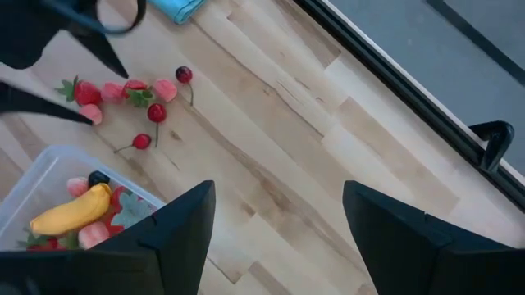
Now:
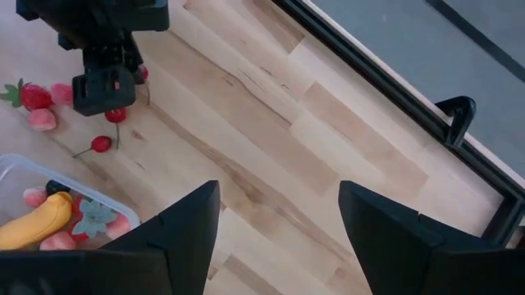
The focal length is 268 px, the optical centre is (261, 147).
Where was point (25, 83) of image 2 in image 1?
[79, 79]
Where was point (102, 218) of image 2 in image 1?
[139, 212]
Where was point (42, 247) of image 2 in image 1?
[80, 235]
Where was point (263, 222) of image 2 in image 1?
[290, 231]
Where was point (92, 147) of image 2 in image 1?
[133, 144]
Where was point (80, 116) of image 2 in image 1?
[126, 115]
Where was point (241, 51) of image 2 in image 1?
[279, 63]
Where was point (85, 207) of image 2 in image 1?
[124, 200]
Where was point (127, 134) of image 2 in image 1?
[165, 134]
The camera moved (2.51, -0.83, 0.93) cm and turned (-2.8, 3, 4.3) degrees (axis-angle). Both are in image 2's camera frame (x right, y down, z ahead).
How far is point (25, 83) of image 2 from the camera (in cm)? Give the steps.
Match in image 1: (79, 79)
Lens distortion: small
With the camera's turn undone = (79, 79) rotated by (2.8, -3, -4.3) degrees = (50, 77)
Disparity in x = 50 - 25 = 25 px
Pixels from centre = 50 - 261 = -211 px
Depth = (focal length · move right - pixels from centre · move ahead) / disparity = (268 · 2.51 - (-211) · 0.93) / 25 = (672.68 - (-196.23)) / 25 = 868.91 / 25 = 34.8 cm
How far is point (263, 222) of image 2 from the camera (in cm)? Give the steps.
Match in image 1: (290, 231)
Lens distortion: small
With the camera's turn undone = (290, 231) rotated by (2.8, -3, -4.3) degrees = (281, 215)
Disparity in x = 281 - 263 = 18 px
Pixels from centre = 281 - 261 = 20 px
Depth = (focal length · move right - pixels from centre · move ahead) / disparity = (268 · 2.51 - 20 · 0.93) / 18 = (672.68 - 18.6) / 18 = 654.08 / 18 = 36.3 cm
